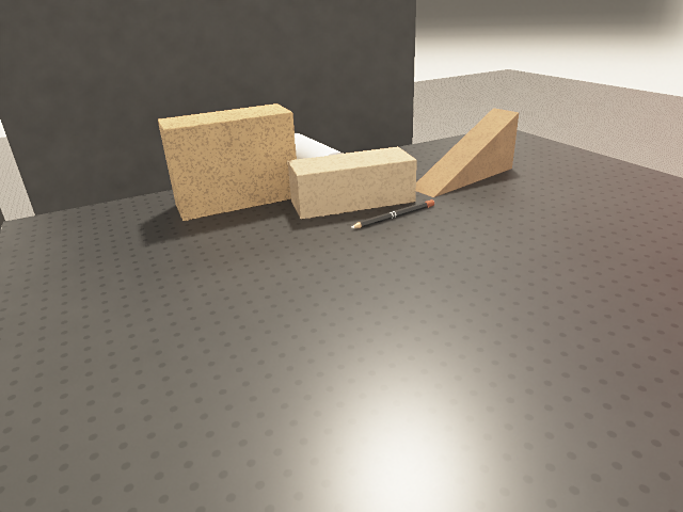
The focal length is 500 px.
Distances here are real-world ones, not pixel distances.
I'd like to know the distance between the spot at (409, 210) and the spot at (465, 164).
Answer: Around 12.6 centimetres.
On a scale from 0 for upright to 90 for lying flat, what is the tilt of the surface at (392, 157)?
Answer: Around 89°.
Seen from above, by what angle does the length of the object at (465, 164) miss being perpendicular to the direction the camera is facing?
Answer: Around 38°.
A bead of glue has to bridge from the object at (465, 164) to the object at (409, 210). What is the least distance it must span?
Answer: Around 2.5 centimetres.
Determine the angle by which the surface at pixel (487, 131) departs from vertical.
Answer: Around 64°.
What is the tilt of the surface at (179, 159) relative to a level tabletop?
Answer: Around 90°.
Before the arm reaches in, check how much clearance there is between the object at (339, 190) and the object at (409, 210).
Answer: Around 1.8 centimetres.
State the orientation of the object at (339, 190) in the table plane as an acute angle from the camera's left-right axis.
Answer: Around 16°.
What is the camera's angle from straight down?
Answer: Around 62°.
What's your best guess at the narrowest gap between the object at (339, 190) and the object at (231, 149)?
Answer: Around 0.8 centimetres.
